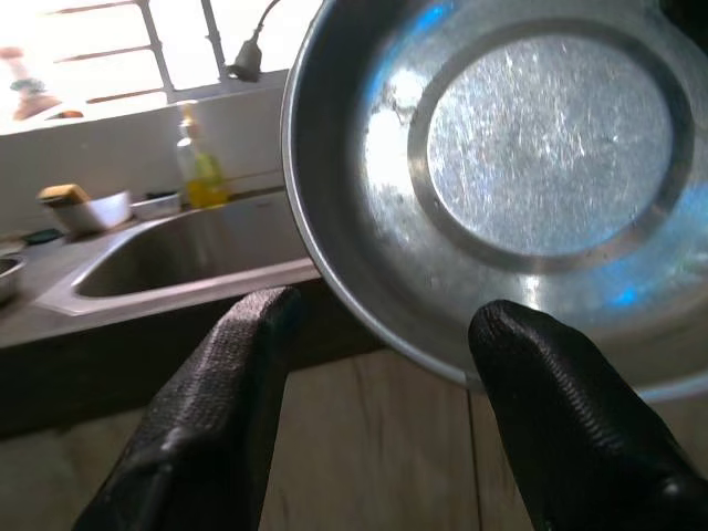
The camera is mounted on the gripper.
Question: Checking: how far is pixel (375, 30) from my camera right now (cm)? Round it.
Answer: about 15 cm

Question: hey which is further back, pixel (652, 160) or pixel (201, 73)
Answer: pixel (201, 73)

Question: what is distance of pixel (677, 38) to the camera
Use cm. Round it.
Answer: about 14 cm

